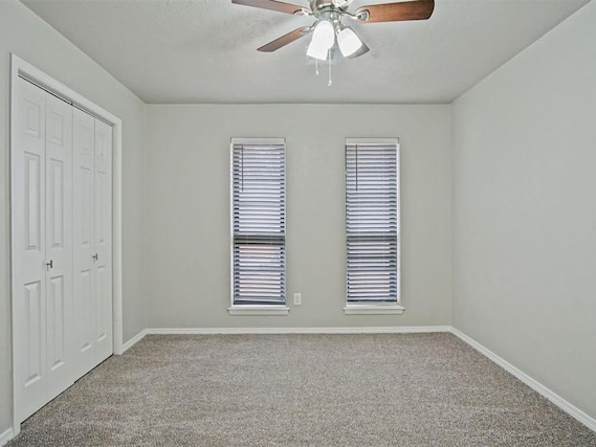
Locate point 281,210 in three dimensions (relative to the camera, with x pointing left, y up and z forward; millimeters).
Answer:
(193, 144, 4758)

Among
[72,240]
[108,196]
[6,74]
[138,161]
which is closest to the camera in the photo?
[6,74]

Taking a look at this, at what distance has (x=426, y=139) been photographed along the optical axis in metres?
4.79

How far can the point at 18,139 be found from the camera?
2.53 metres

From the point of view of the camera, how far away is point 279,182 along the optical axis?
15.6 feet

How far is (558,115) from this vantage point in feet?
9.38

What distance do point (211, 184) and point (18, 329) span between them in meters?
2.59

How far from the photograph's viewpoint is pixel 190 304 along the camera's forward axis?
4748mm

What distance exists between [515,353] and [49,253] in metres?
3.66

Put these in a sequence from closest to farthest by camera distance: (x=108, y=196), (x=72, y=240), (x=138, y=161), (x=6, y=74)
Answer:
1. (x=6, y=74)
2. (x=72, y=240)
3. (x=108, y=196)
4. (x=138, y=161)

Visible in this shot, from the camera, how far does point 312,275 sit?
4.76 meters

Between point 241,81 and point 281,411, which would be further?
point 241,81

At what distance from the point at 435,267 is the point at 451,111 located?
180 cm

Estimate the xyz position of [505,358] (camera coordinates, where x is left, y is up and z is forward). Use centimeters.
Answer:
(-178, -116, 356)

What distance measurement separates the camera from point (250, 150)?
15.6 feet

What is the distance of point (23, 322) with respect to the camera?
2.59 metres

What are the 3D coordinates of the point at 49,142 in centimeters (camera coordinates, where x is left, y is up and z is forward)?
(173, 56, 289)

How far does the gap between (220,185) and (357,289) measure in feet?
6.47

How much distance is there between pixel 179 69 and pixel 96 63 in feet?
2.22

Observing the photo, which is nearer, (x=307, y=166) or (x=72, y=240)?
(x=72, y=240)

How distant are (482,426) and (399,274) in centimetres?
231

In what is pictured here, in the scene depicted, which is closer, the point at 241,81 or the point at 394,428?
the point at 394,428

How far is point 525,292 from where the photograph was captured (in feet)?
10.7
